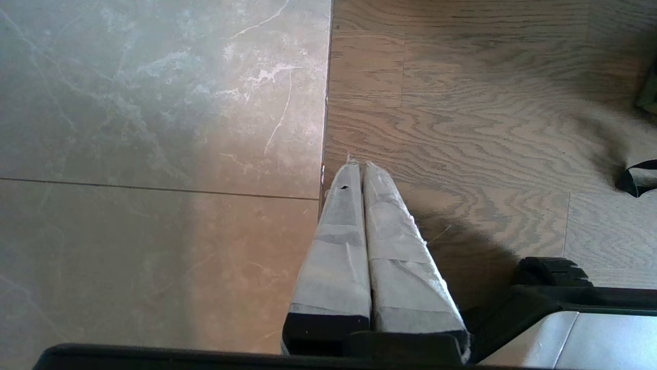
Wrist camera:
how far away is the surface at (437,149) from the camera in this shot In camera coordinates, the surface at (437,149) has a depth of 583mm.
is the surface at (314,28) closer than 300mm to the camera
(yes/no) no
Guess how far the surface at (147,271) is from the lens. The camera sees the surface at (147,271) at a depth of 605mm.
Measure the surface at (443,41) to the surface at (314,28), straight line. The distance of the surface at (443,41) from the surface at (314,28) is about 225mm.
